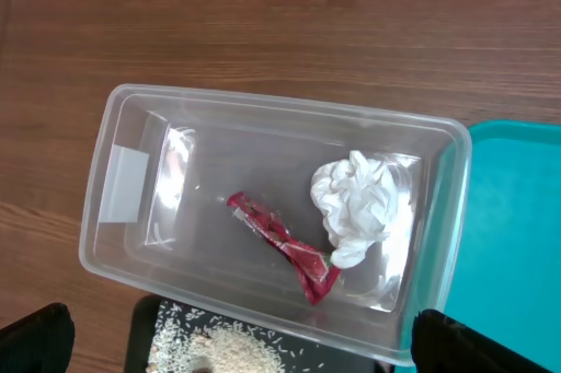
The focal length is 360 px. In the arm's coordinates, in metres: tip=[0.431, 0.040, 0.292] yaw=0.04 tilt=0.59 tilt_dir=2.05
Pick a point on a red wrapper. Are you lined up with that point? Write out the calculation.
Red wrapper: pixel (317, 274)
Where the gripper would land: (317, 251)
Offset right in the image ≈ -0.001 m
Offset up in the image ≈ -0.022 m
Image right, in the arm's axes = (cos(yaw), sin(yaw)) = (cos(0.04), sin(0.04)) = (0.999, 0.040)
Image up, in the arm's axes = (-sin(yaw), cos(yaw)) = (-0.040, 0.999)
Move = offset right × image right + offset up × image up = -0.001 × (0.999, 0.040) + (-0.022) × (-0.040, 0.999) = (0.000, -0.022) m
Goal = tip + move = (0.431, 0.040) + (0.000, -0.022) = (0.431, 0.018) m
Distance to move = √(0.000² + (-0.022)²) = 0.022 m
Lined up (within 0.02 m)? 0.022 ≥ 0.02, so no
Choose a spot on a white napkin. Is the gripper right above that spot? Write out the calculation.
White napkin: pixel (354, 187)
Where the gripper would land: (317, 251)
Offset right in the image ≈ 0.035 m
Offset up in the image ≈ 0.061 m
Image right, in the arm's axes = (cos(yaw), sin(yaw)) = (cos(0.04), sin(0.04)) = (0.999, 0.040)
Image up, in the arm's axes = (-sin(yaw), cos(yaw)) = (-0.040, 0.999)
Move = offset right × image right + offset up × image up = 0.035 × (0.999, 0.040) + 0.061 × (-0.040, 0.999) = (0.033, 0.062) m
Goal = tip + move = (0.431, 0.040) + (0.033, 0.062) = (0.464, 0.102) m
Distance to move = √(0.033² + 0.062²) = 0.070 m
Lined up (within 0.02 m)? 0.070 ≥ 0.02, so no
